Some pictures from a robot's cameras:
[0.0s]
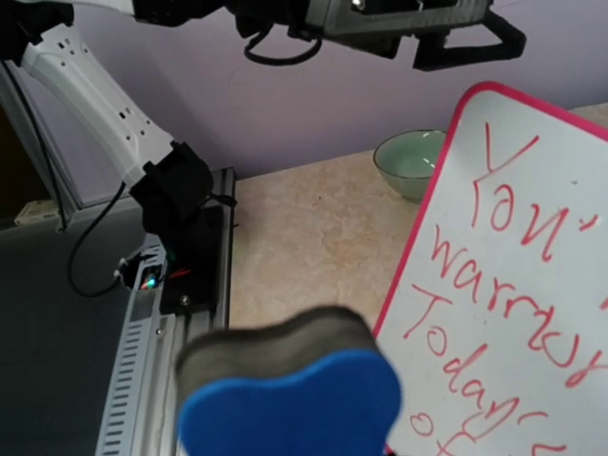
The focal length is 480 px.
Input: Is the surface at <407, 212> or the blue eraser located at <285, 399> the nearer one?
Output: The blue eraser located at <285, 399>.
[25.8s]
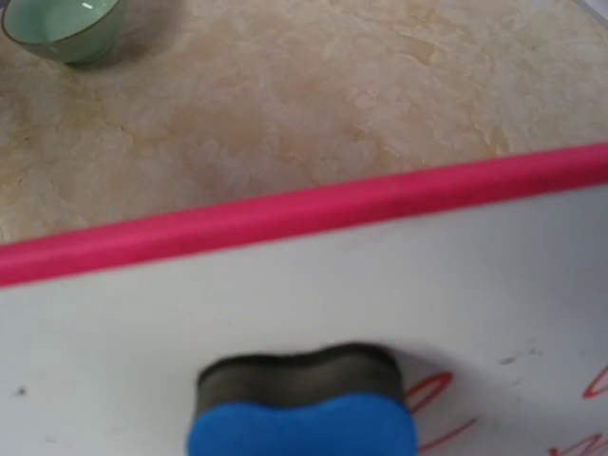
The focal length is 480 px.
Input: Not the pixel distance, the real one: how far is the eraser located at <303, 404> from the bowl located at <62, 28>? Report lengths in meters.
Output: 0.46 m.
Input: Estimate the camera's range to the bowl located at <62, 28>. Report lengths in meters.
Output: 0.41 m.
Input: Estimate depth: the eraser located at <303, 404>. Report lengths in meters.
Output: 0.07 m.
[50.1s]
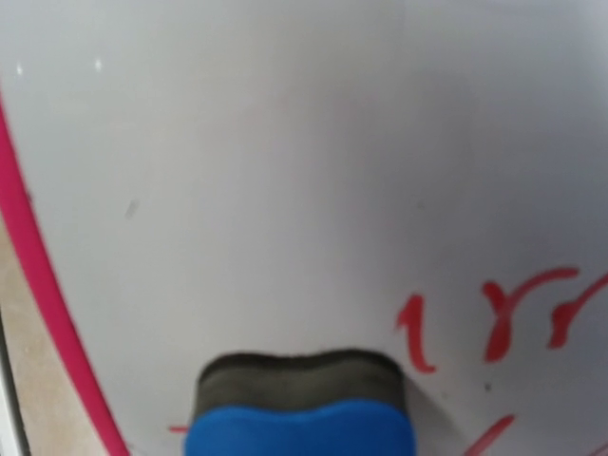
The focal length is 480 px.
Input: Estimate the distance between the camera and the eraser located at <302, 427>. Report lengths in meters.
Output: 0.07 m.
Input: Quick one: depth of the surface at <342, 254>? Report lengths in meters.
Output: 0.08 m.
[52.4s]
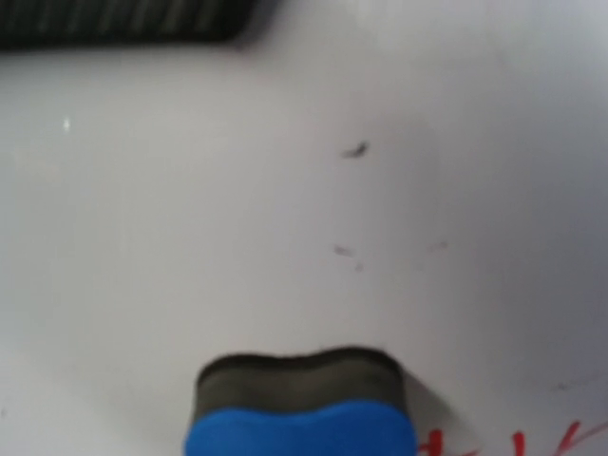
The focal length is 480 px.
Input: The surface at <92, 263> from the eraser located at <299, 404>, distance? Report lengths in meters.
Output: 0.04 m.
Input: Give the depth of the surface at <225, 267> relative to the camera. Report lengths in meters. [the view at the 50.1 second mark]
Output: 0.08 m.
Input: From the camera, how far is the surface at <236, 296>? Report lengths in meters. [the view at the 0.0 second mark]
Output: 0.56 m.
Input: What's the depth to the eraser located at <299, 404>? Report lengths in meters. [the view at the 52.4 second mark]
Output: 0.07 m.
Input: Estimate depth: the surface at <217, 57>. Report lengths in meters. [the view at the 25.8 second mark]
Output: 0.41 m.
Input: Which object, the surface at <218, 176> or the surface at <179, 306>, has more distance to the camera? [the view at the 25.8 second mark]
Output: The surface at <218, 176>.
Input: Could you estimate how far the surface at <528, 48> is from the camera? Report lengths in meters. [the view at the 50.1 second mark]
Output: 0.06 m.
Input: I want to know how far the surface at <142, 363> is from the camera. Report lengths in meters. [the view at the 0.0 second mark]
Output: 0.50 m.
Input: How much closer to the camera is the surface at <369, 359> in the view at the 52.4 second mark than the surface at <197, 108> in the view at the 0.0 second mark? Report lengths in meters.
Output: 0.65 m.
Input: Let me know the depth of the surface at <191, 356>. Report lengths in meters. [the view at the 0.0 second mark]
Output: 0.08 m.
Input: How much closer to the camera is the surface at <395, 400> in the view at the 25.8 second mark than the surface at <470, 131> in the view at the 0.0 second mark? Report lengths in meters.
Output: 0.21 m.
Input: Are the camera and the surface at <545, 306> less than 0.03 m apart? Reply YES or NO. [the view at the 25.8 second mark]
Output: NO.
